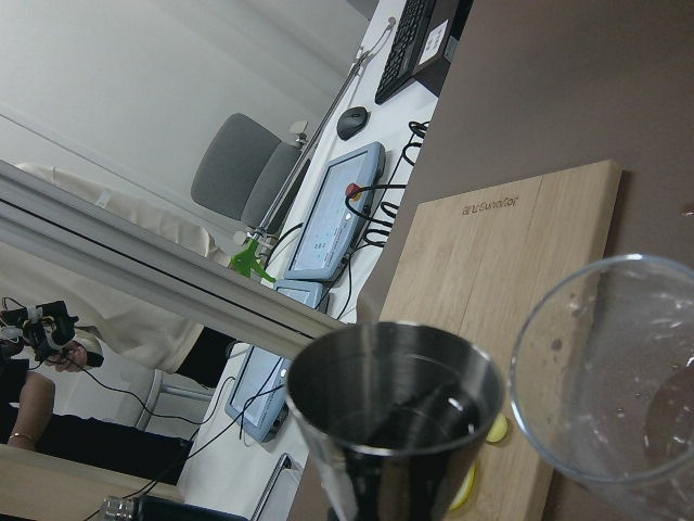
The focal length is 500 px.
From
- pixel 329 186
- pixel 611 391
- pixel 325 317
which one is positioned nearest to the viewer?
pixel 611 391

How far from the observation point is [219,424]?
1.104 meters

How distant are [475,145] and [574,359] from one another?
1.498ft

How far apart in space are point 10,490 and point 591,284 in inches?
44.18

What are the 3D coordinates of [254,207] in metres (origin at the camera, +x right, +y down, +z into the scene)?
(-0.411, -0.245, 2.222)

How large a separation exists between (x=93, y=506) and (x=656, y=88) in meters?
1.141

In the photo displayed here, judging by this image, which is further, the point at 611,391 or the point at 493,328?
the point at 493,328

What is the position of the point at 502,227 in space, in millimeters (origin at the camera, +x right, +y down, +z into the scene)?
(141, -33, 460)

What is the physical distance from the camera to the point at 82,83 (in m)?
2.231

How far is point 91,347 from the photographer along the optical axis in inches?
49.21

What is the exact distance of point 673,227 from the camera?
1.130 ft

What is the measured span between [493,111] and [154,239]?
15.71 inches

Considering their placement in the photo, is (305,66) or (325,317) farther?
(305,66)

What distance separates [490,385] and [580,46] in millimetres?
460

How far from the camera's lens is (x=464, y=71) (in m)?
0.683

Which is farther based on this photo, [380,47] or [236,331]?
[380,47]

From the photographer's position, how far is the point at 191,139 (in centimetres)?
247.4

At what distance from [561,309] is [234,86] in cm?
266.8

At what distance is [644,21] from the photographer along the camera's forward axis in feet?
1.480

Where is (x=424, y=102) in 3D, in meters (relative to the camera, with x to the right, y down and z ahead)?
(0.148, -0.309, 0.971)

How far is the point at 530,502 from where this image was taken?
1.068 ft

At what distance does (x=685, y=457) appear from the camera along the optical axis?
111mm

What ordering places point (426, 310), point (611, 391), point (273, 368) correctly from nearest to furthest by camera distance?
point (611, 391), point (426, 310), point (273, 368)
